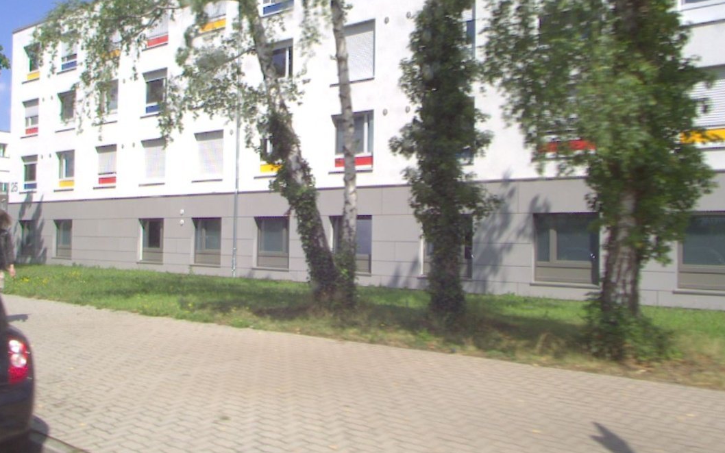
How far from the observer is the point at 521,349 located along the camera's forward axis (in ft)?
27.6

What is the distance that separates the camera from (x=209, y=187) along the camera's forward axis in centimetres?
2565

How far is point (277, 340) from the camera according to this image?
8928mm

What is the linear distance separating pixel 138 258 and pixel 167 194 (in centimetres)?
316

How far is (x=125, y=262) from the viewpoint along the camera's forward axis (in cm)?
2852

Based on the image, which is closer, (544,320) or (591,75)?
(591,75)

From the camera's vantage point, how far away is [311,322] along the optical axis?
1065 cm

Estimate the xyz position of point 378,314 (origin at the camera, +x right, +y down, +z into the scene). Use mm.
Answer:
(241, 1390, 11094)

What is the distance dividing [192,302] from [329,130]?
10769 millimetres

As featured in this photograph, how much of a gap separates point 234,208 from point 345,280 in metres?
13.9

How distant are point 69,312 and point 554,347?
8.16 meters

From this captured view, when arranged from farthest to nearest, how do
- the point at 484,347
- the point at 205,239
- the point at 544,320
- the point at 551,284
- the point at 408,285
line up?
the point at 205,239 → the point at 408,285 → the point at 551,284 → the point at 544,320 → the point at 484,347

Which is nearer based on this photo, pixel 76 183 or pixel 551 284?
pixel 551 284

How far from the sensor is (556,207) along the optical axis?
1815cm

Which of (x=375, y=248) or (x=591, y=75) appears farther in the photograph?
(x=375, y=248)

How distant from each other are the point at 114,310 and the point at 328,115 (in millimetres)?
12230

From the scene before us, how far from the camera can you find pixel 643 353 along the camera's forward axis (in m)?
7.92

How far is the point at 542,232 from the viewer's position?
18632 millimetres

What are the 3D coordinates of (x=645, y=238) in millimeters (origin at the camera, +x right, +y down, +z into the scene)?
(3536, 146, 8916)

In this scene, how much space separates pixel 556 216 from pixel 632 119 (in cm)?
1123

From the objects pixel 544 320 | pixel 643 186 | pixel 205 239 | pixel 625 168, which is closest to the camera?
pixel 625 168

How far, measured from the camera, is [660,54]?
27.3ft

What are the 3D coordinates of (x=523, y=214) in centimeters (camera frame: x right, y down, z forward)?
(427, -31, 1865)
